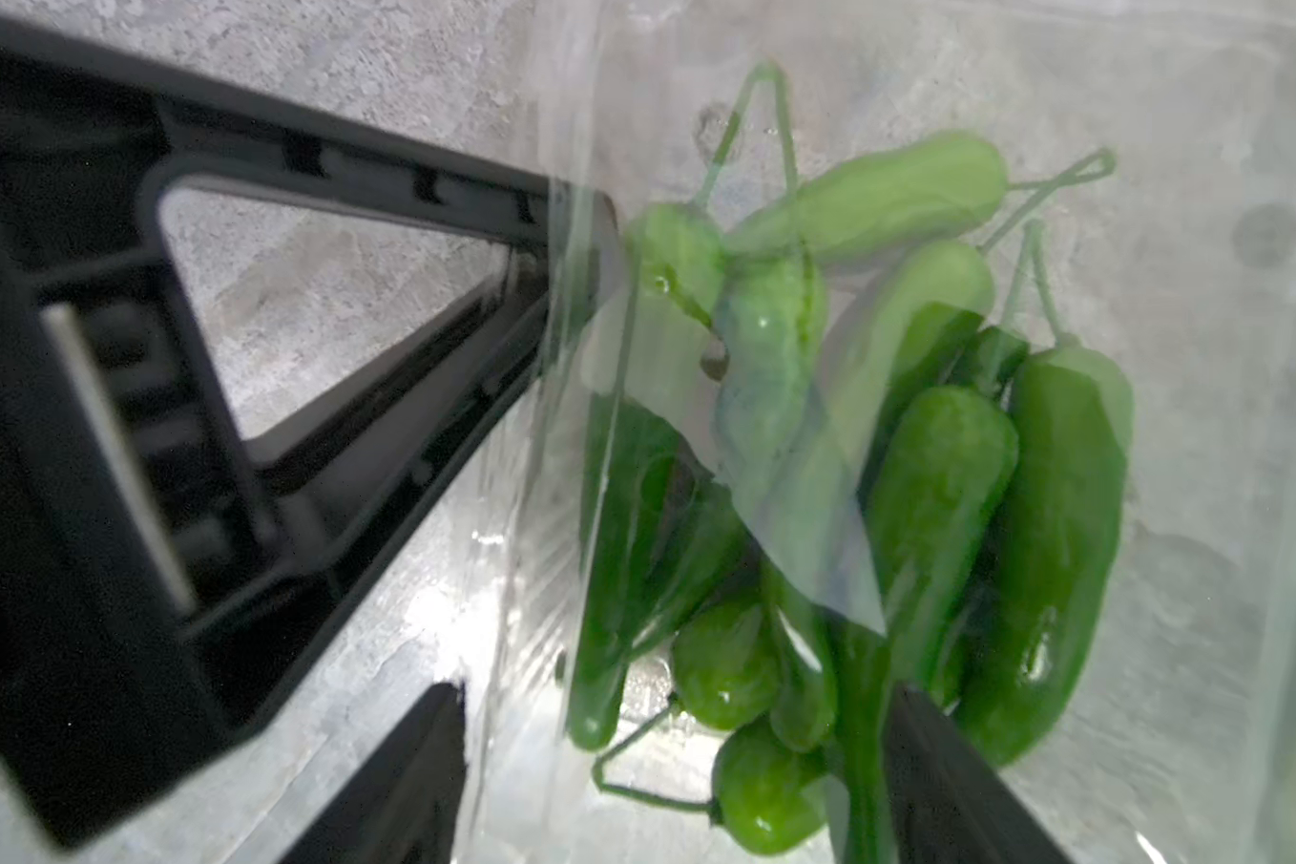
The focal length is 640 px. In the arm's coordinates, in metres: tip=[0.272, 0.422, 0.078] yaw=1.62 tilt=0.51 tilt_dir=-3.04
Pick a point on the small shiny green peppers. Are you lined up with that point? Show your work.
Small shiny green peppers: at (949, 492)
Where the gripper would land: (699, 619)
Gap right in the picture ≈ 0.047 m
Gap up in the picture ≈ 0.027 m
Picture right, in the arm's axes = (cos(yaw), sin(yaw)) = (cos(1.62), sin(1.62)) = (-0.049, 0.999)
Picture up, in the arm's axes = (-sin(yaw), cos(yaw)) = (-0.999, -0.049)
Move = gap right · picture right + gap up · picture up = 0.047 · (-0.049, 0.999) + 0.027 · (-0.999, -0.049) = (-0.029, 0.046) m
Goal = tip + move = (0.272, 0.422) + (-0.029, 0.046) = (0.243, 0.468) m
Distance to move = √((-0.029)² + 0.046²) = 0.054 m
Lined up (within 0.02 m)? 0.054 ≥ 0.02, so no
